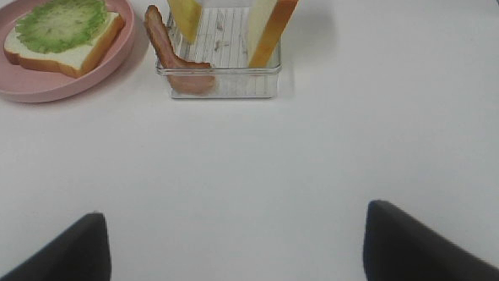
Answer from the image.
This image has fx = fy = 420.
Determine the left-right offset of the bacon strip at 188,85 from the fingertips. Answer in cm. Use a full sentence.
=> I need to move sideways to line up with the bacon strip at 188,85, and the move is 3.7 cm left.
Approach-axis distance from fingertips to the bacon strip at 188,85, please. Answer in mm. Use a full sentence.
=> The forward distance from the fingertips along the tool axis to the bacon strip at 188,85 is 346 mm.
